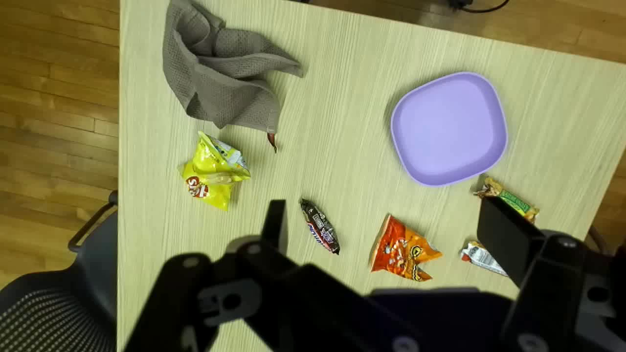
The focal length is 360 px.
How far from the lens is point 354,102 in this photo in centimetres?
63.3

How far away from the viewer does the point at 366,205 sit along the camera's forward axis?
69.0cm

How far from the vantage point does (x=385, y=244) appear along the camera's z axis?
0.690 m

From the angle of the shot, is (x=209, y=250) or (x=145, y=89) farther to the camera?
(x=209, y=250)

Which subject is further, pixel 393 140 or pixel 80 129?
pixel 80 129

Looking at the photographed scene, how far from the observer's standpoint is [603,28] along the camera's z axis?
1213 millimetres

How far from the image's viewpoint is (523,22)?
1.225m

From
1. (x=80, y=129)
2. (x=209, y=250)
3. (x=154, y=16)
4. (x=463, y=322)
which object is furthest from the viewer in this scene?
(x=80, y=129)

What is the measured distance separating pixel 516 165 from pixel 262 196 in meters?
0.475

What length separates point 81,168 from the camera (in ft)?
4.958

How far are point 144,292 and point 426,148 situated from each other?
2.194ft

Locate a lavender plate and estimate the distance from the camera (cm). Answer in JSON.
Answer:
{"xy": [449, 129], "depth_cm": 63.7}

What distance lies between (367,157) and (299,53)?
8.68 inches

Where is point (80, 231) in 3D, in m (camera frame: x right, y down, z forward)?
(-0.789, 0.202, 1.197)

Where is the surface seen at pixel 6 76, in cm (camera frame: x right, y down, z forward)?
(-122.4, -37.9, 141.1)

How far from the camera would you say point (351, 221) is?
27.64 inches

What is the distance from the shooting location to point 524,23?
1226 mm

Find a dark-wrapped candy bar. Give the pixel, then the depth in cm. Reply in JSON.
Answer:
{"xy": [321, 227], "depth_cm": 68.5}

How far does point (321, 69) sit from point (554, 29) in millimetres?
1056
